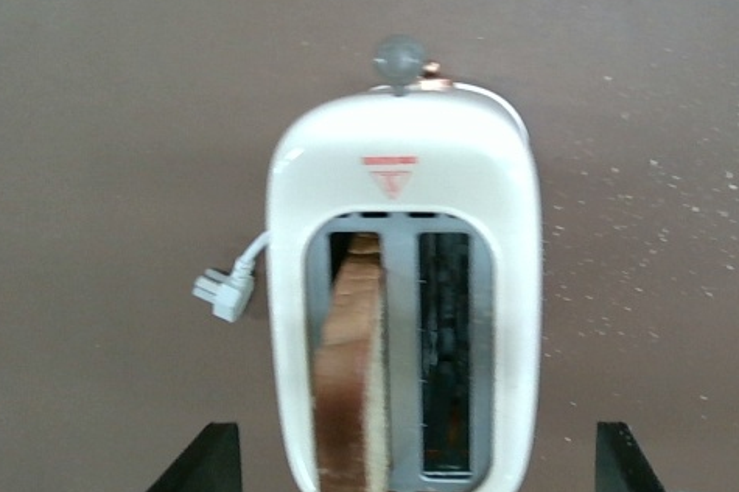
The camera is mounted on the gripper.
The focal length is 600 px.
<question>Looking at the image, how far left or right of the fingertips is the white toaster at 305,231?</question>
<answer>left 0.059 m</answer>
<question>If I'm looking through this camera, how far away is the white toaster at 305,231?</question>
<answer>0.272 m</answer>
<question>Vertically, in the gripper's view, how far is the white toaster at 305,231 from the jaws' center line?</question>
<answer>up 0.042 m</answer>
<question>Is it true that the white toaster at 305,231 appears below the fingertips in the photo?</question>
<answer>no</answer>
